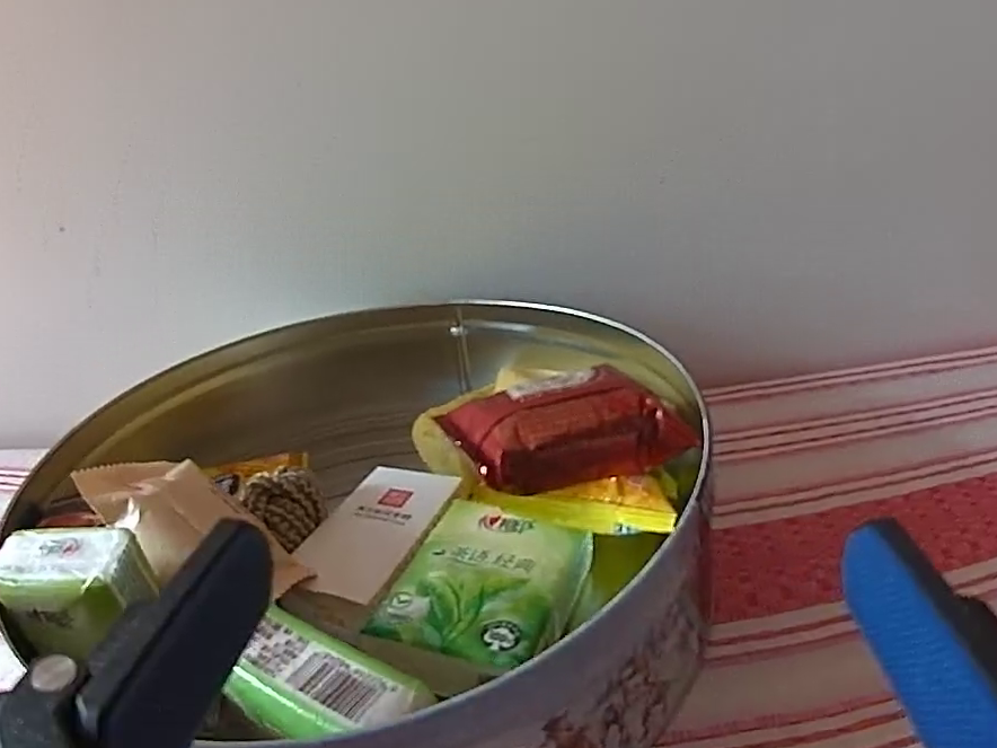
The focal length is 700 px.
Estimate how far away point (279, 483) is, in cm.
23.4
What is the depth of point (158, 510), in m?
0.19
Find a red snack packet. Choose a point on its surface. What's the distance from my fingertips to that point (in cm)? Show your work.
Where the fingertips would meet: pixel (552, 527), depth ~ 12.9 cm
Red snack packet: pixel (564, 430), depth ~ 22.4 cm
Ahead = object depth - fingertip depth = 22.4 - 12.9 = 9.5 cm
Right of the fingertips ~ 0.5 cm
Down from the fingertips ~ -0.6 cm
Total distance = sqrt(ahead**2 + right**2 + down**2) = sqrt(9.5**2 + 0.5**2 + (-0.6)**2) = 9.5 cm
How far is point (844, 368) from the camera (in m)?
0.38
